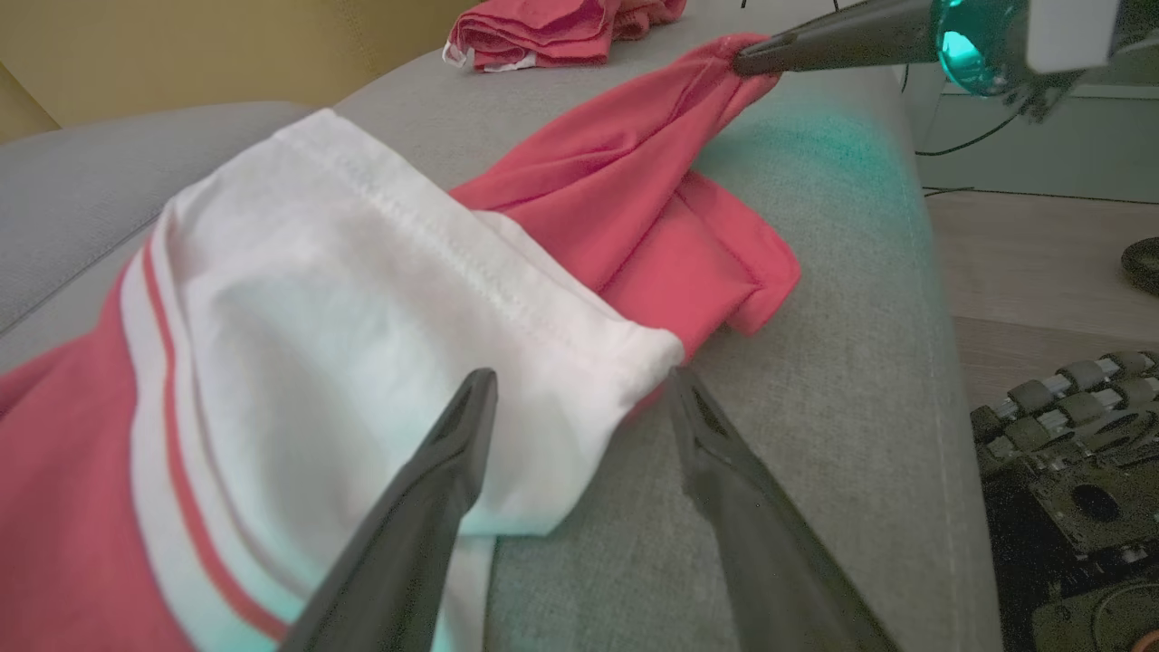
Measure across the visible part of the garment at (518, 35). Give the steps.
True size ≈ 14.7 cm
Edges: (449, 35), (644, 35)
Size in pixels = 644 - 449 = 195 px
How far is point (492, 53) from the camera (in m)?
0.32
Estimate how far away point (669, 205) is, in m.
0.16
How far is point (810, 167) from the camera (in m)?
0.20
